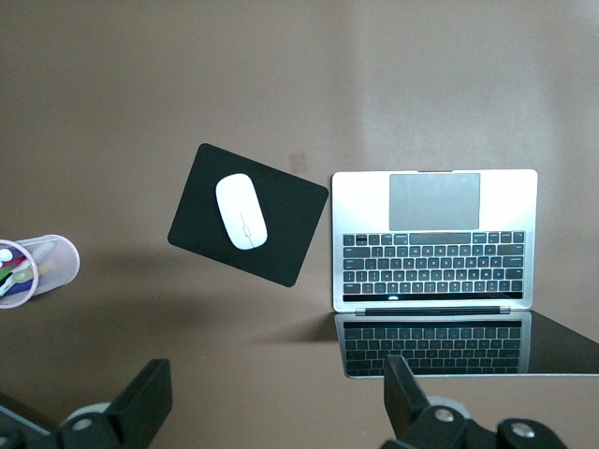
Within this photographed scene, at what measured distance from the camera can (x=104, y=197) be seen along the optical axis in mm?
549

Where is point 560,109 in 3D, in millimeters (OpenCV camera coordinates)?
(377, -174, 525)

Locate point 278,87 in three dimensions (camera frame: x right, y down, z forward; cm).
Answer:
(-3.5, -20.7, 53.0)

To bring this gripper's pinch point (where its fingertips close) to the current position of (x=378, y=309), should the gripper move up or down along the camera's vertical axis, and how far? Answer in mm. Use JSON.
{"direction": "down", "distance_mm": 61}

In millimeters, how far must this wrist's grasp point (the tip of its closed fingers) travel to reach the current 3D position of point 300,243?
388

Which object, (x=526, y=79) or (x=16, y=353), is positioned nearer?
(x=526, y=79)

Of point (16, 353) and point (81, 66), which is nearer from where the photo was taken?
point (81, 66)

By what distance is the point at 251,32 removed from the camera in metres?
0.524

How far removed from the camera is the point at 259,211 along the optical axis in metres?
0.530

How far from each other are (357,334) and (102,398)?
0.431 m

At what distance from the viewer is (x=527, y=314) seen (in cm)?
52.9

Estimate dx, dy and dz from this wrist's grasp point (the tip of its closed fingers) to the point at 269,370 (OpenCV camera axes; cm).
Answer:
(-4.2, 16.2, 40.4)

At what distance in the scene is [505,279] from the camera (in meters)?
0.543

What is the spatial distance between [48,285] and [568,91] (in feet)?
2.619

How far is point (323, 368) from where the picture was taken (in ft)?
1.859

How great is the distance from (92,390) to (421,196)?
1.966 ft

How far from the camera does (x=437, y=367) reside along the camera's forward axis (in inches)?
14.77

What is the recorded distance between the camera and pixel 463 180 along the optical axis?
53.1cm

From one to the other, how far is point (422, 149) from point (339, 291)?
9.65 inches

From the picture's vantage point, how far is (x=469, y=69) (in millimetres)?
523

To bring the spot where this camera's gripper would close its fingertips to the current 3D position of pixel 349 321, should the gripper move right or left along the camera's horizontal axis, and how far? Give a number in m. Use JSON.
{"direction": "right", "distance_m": 0.077}

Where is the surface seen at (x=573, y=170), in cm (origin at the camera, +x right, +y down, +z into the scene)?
(40.1, -8.6, 53.2)

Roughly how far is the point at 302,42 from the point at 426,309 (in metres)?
0.437

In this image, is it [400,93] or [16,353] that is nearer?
[400,93]

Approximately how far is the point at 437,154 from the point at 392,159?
0.218 ft
